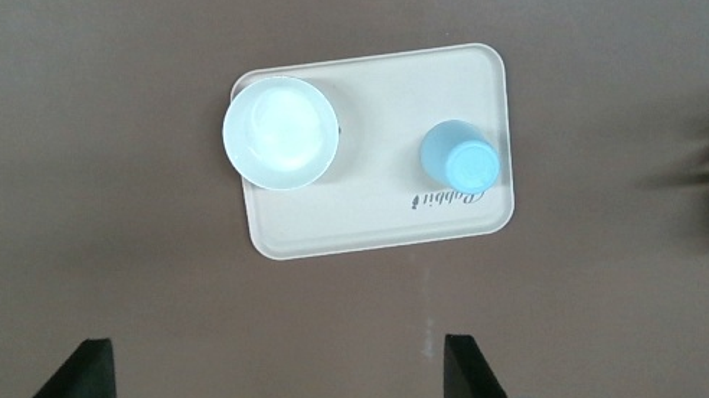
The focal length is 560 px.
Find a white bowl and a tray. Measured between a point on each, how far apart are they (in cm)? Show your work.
White bowl: at (278, 123), depth ~ 61.2 cm
Tray: at (375, 198), depth ~ 64.6 cm
Offset in the image plane ~ 13.9 cm
Depth offset = 64.6 - 61.2 = 3.4 cm
Straight-line distance = sqrt(offset in the image plane**2 + depth offset**2) = sqrt(13.9**2 + 3.4**2) = 14.3 cm
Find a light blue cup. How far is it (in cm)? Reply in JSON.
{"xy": [458, 157], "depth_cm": 55.4}
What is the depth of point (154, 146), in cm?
63.2
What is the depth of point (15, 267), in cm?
65.0
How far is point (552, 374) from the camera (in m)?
0.69
